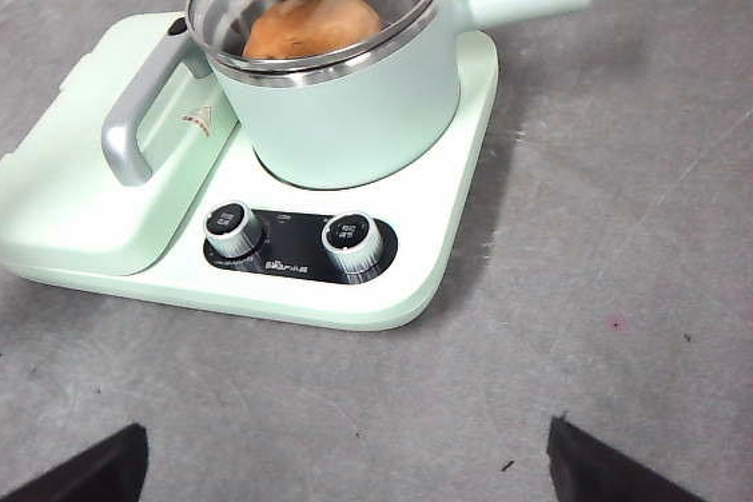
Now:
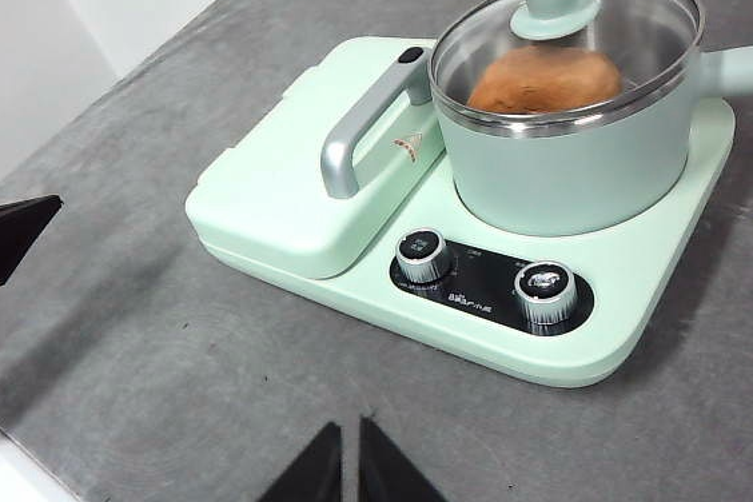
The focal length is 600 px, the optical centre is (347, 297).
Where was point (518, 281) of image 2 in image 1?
[325, 236]
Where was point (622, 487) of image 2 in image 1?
[455, 408]
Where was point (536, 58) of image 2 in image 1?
[299, 8]
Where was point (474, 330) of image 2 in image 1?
[297, 293]
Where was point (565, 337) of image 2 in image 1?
[378, 280]
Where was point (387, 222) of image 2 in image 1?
[193, 202]
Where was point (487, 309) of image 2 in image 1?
[304, 269]
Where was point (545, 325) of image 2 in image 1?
[358, 273]
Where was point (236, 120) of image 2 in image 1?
[22, 124]
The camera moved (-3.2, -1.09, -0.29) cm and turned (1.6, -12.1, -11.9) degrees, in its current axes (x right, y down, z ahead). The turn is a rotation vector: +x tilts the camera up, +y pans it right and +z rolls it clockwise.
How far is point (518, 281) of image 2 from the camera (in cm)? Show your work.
Same point in image 1: (325, 236)
Lens distortion: small
With the camera's turn undone = (325, 236) rotated by (-1.6, 12.1, 11.9) degrees = (463, 262)
Parallax in x = 463 - 518 = -55 px
Pixels from centre = 463 - 347 = 116 px
Depth = (focal length * move right - pixels from centre * move ahead) / parallax = (600 * (-3.2) - 116 * (-0.29)) / (-55) = (-1920 - (-33.64)) / (-55) = -1886.36 / (-55) = 34.3 cm
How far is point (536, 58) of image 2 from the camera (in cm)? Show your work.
Same point in image 1: (299, 8)
Lens distortion: small
With the camera's turn undone = (299, 8) rotated by (-1.6, 12.1, 11.9) degrees = (485, 33)
Parallax in x = 485 - 536 = -51 px
Pixels from centre = 485 - 347 = 138 px
Depth = (focal length * move right - pixels from centre * move ahead) / parallax = (600 * (-3.2) - 138 * (-0.29)) / (-51) = (-1920 - (-40.02)) / (-51) = -1879.98 / (-51) = 36.9 cm
